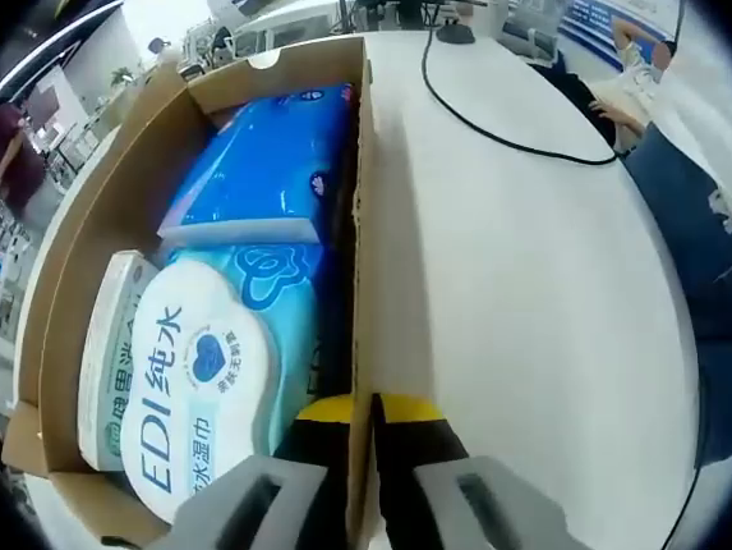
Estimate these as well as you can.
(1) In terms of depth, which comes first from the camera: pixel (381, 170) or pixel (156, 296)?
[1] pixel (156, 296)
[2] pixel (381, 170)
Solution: 1
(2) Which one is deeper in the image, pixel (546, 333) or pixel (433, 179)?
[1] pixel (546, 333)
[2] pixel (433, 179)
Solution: 2
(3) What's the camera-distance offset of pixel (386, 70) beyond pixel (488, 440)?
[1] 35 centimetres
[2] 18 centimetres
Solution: 2
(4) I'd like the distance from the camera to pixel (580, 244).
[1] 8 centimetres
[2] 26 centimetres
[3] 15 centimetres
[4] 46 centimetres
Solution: 3
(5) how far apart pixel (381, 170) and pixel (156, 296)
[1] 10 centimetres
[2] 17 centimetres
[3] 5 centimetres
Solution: 2
